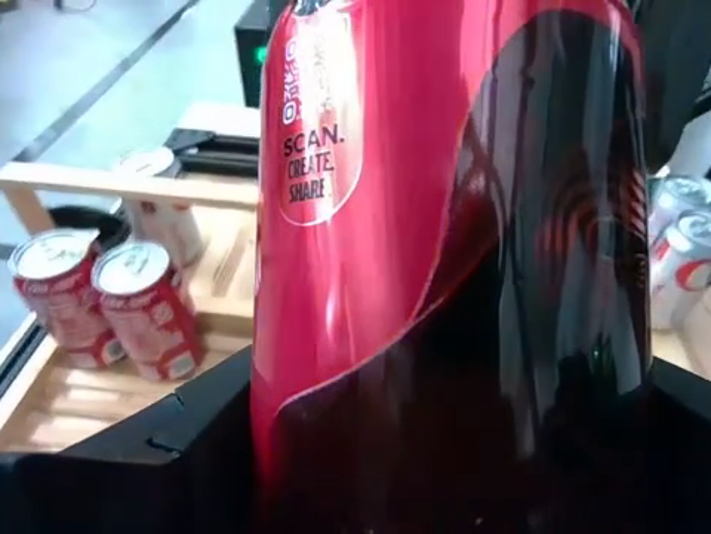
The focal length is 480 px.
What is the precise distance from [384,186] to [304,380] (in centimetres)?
2.9

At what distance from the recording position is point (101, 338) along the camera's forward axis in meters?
0.424

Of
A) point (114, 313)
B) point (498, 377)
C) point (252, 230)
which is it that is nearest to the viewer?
point (498, 377)

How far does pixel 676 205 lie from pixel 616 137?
484 mm

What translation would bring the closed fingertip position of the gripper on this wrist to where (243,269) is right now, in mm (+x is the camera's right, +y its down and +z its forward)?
(-143, -17, 447)

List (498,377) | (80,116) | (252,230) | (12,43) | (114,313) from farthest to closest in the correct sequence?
(12,43), (80,116), (252,230), (114,313), (498,377)

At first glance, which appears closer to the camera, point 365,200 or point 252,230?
point 365,200

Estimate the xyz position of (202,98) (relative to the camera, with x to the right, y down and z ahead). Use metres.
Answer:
(-0.806, -0.889, 2.595)

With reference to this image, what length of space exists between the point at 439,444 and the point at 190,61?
3265 mm

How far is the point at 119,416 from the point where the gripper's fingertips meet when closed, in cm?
40.2

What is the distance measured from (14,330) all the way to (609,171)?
182.5 centimetres

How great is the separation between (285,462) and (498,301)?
3.8 centimetres

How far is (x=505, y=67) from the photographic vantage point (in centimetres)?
6.3

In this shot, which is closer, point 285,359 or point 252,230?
point 285,359

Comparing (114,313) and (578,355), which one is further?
(114,313)

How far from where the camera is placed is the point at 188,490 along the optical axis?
64mm

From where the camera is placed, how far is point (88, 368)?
0.456m

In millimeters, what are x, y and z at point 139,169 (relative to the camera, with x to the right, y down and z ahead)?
(-205, -93, 473)

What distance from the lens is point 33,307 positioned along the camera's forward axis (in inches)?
15.50

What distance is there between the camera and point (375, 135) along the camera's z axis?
66 millimetres

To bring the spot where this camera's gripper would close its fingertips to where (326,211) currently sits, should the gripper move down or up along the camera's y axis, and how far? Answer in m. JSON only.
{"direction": "up", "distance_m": 0.028}

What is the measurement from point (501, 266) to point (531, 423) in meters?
0.021

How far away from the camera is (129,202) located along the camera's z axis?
48.2cm

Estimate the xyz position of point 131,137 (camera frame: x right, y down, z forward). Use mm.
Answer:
(-1052, -610, 2327)

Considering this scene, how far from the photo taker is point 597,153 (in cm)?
6.5

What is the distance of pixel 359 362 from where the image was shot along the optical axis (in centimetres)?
6.5

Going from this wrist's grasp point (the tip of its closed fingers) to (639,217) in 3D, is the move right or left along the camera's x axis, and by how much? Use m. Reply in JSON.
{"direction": "right", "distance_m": 0.025}
